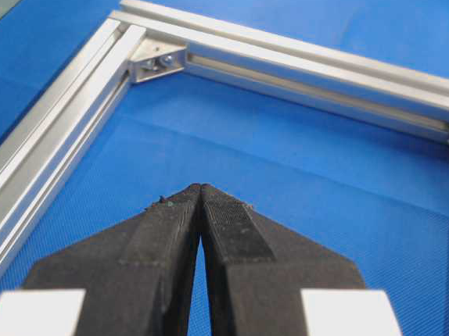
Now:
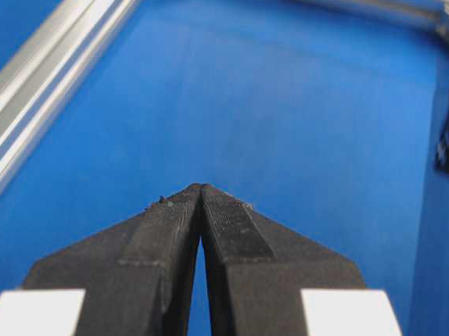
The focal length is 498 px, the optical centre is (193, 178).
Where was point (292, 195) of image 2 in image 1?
out of view
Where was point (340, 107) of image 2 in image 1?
[348, 247]
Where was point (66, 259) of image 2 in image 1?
on the gripper
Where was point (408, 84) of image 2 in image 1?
[427, 215]
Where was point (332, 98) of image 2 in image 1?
[339, 235]
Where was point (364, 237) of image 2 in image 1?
out of view
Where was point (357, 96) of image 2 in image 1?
[368, 231]
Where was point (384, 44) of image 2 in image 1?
[397, 160]
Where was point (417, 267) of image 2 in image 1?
out of view
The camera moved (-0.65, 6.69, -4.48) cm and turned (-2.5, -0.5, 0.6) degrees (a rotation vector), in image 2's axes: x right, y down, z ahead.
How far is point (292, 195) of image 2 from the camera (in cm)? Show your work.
Match in image 1: out of view, so can't triangulate
Depth by eye ≈ 26.4 cm
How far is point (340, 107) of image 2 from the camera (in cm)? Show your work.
Match in image 1: (348, 247)
Lens distortion: small
Without the rotation = (348, 247) rotated by (2.5, 0.5, -0.6) degrees = (353, 223)
Parallax in y = 223 - 107 = 116 px
Pixels from centre = 223 - 178 = 45 px
Depth = (focal length · move down - pixels from centre · move ahead) / parallax = (498 · 6.69 - 45 · (-4.48)) / 116 = (3331.62 - (-201.6)) / 116 = 3533.22 / 116 = 30.5 cm
